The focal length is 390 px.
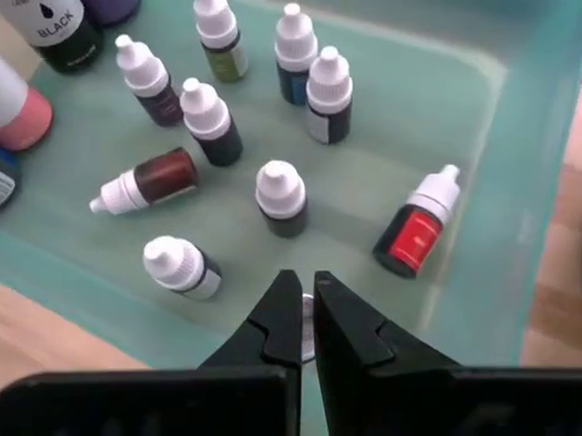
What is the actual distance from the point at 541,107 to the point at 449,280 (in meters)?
0.09

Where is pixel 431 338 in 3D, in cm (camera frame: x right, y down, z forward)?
(5.3, 4.6, 15.2)

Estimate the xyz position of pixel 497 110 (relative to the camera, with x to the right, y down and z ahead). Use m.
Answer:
(0.093, -0.049, 0.183)

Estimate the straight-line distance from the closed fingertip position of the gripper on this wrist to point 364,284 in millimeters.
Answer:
58

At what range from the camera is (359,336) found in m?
0.07

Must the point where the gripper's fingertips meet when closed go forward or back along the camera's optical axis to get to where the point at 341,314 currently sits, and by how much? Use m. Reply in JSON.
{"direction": "back", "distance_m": 0.032}

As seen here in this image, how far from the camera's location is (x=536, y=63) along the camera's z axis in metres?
0.19

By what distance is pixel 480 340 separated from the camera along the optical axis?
15.0 centimetres

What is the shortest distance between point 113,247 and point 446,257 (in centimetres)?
14.4

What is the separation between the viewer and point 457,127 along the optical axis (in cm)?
18.2

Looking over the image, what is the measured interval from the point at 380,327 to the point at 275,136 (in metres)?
0.13

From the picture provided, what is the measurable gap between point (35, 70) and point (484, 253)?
0.808 feet

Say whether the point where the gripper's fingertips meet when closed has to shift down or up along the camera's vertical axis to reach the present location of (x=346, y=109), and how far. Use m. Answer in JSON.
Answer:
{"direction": "up", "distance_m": 0.064}

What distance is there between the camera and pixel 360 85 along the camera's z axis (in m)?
0.19

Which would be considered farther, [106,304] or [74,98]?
[74,98]

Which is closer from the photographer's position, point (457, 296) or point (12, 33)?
point (457, 296)

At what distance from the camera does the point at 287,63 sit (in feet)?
0.55

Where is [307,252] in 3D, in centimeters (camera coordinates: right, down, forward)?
(0.7, 1.5, 16.7)

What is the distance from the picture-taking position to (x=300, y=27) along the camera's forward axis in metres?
0.15

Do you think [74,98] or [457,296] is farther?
[74,98]

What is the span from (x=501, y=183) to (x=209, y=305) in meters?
0.13

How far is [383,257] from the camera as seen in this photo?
153 mm

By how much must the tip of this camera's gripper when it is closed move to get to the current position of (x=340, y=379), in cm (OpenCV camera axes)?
(0.4, 1.0, -3.7)

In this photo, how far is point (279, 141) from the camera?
0.612 ft

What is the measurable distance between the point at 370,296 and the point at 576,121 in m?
0.12
